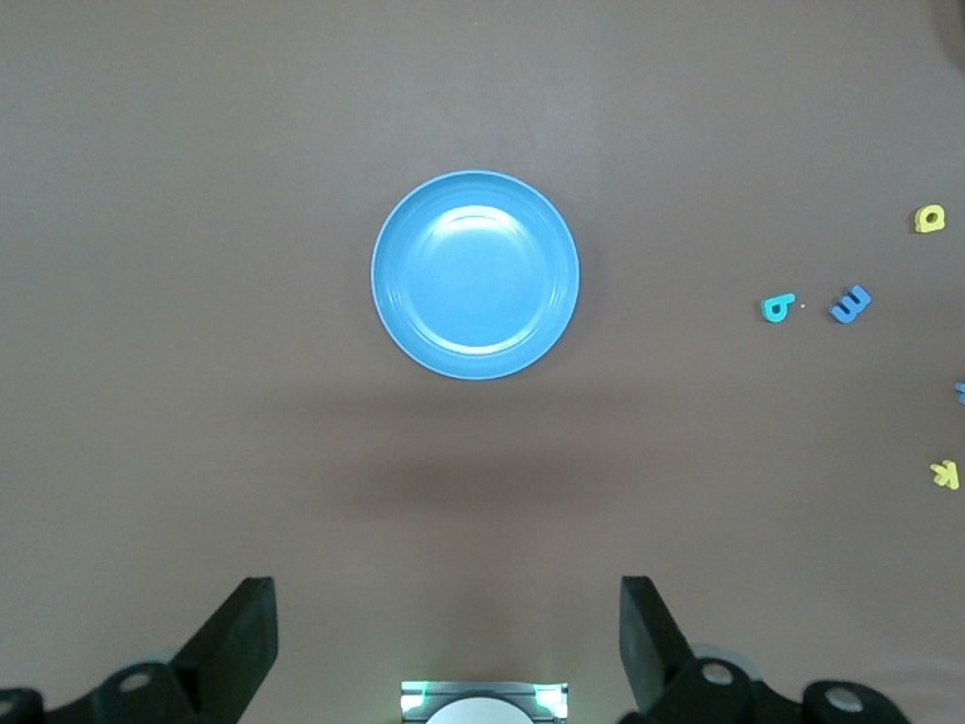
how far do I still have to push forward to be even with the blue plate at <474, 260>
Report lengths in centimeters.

roughly 41.8 cm

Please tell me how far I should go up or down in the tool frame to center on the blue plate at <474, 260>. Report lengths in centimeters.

13.1 cm up

